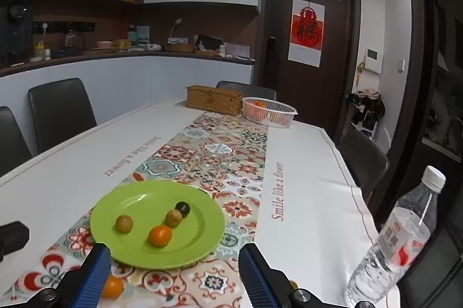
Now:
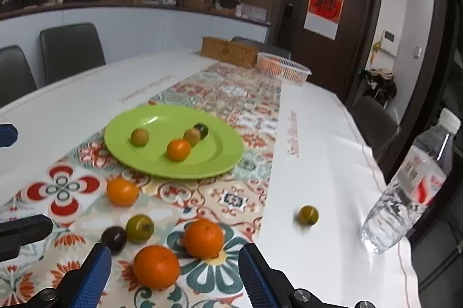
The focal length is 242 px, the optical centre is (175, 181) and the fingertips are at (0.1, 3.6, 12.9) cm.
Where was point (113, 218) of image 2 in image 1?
out of view
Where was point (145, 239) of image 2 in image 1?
out of view
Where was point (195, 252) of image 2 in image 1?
out of view
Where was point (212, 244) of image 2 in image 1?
out of view
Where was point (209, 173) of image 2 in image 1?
[190, 261]
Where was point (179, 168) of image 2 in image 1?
[161, 256]
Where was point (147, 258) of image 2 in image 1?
out of view
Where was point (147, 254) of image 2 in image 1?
out of view
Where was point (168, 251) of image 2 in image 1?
out of view
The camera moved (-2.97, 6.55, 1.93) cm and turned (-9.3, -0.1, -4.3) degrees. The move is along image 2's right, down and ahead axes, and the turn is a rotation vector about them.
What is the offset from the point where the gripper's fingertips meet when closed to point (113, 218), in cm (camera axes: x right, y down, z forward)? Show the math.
Same point in image 1: out of view, so can't triangulate
Estimated depth ≈ 25.8 cm
Right of the camera ≈ -6.7 cm
Down from the camera ≈ 4.1 cm
Offset = (right, down, depth) - fingertips = (-6.7, 4.1, 25.8) - (0.1, 3.6, 12.9) = (-6.8, 0.5, 12.9) cm
Between the fingers? no
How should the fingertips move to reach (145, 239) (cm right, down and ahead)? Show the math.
Same point in image 1: out of view, so can't triangulate
Estimated depth ≈ 23.0 cm
Right of the camera ≈ -2.9 cm
Down from the camera ≈ 5.7 cm
Offset = (right, down, depth) - fingertips = (-2.9, 5.7, 23.0) - (0.1, 3.6, 12.9) = (-3.0, 2.1, 10.1) cm
Between the fingers? no
